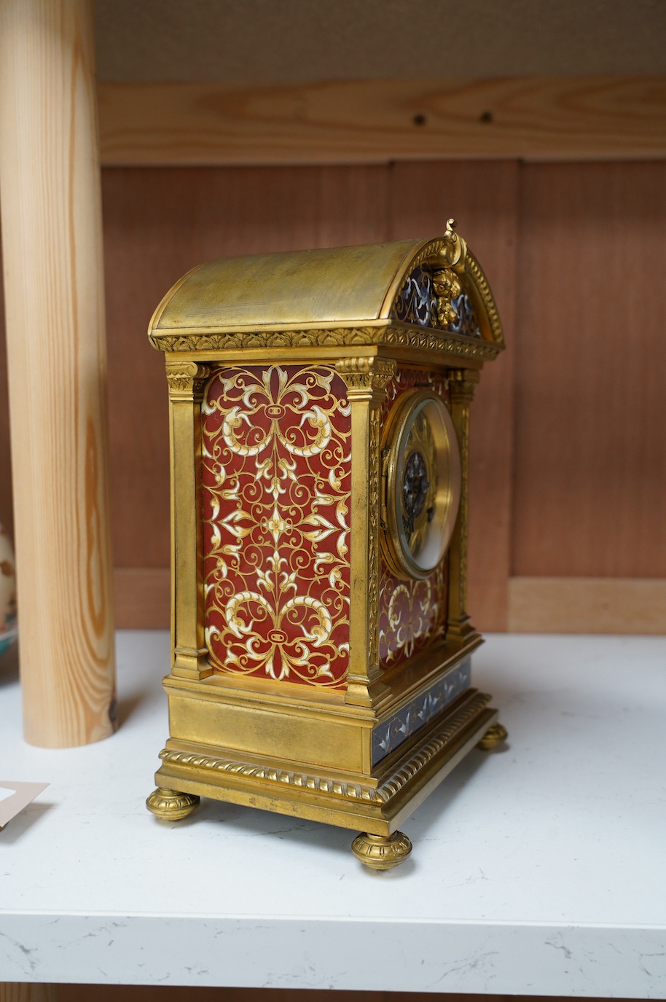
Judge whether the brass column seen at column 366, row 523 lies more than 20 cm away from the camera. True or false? True
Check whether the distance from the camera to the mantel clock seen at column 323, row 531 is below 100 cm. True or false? True
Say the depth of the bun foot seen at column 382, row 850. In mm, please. About 583 mm
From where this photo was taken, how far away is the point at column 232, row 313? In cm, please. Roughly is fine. About 60 cm
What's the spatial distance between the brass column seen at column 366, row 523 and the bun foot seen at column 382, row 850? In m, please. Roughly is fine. About 0.16 m
